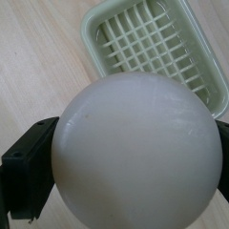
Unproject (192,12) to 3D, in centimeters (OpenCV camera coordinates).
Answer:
(5.8, -7.6, 15.5)

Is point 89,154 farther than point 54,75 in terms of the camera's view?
No

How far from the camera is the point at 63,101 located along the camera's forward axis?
19.8 cm

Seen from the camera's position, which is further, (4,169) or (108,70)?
(108,70)

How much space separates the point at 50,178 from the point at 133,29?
0.139 metres

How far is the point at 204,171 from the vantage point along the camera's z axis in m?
0.074

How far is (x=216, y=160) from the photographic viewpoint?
7.6cm

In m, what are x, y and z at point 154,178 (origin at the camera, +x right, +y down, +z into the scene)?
(0.014, 0.022, 0.072)

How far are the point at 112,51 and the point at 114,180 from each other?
0.130 meters

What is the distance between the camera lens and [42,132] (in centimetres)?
8.0

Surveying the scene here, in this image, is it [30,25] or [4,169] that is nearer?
[4,169]

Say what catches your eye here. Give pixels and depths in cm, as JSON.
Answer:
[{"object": "pale green soap dish", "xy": [156, 43], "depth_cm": 17.5}, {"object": "smooth white ball", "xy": [137, 153], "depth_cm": 7.1}]

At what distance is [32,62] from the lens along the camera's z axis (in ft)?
0.647

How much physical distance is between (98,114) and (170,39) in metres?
0.129

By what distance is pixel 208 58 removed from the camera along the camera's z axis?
15.7 cm

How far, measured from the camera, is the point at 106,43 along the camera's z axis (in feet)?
0.577

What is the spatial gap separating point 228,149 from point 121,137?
0.042 meters

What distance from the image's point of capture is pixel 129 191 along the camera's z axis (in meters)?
0.073
